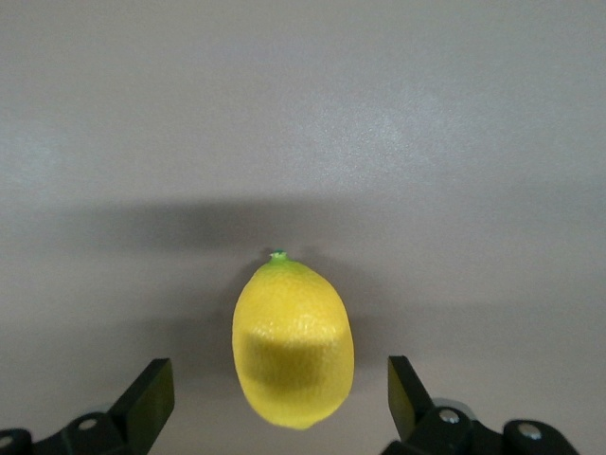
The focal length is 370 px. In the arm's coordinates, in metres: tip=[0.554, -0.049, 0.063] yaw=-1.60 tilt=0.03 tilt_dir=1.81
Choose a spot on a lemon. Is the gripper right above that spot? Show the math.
Lemon: pixel (291, 332)
Spot straight below the gripper: (281, 361)
Error right in the picture ≈ 0.005 m
Error up in the picture ≈ 0.012 m
Picture right, in the arm's axes = (cos(yaw), sin(yaw)) = (cos(-1.60), sin(-1.60)) = (-0.029, -1.000)
Picture up, in the arm's axes = (-sin(yaw), cos(yaw)) = (1.000, -0.029)
Move = error right · picture right + error up · picture up = 0.005 · (-0.029, -1.000) + 0.012 · (1.000, -0.029) = (0.012, -0.005) m
Goal = tip + move = (0.554, -0.049) + (0.012, -0.005) = (0.566, -0.054) m
Length of the move = √(0.012² + (-0.005)²) = 0.013 m
Lined up (within 0.02 m)? 0.013 < 0.02, so yes
